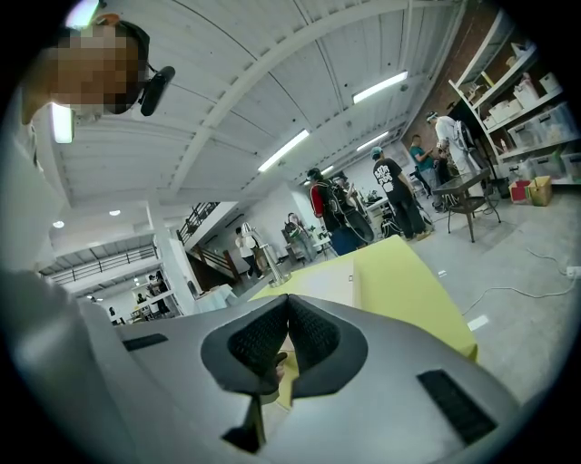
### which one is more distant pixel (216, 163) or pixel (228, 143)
Pixel (216, 163).

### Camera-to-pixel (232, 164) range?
267 cm.

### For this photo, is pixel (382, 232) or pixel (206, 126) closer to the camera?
Pixel (206, 126).

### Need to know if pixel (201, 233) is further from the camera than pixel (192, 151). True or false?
True.

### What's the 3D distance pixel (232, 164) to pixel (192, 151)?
108 cm.

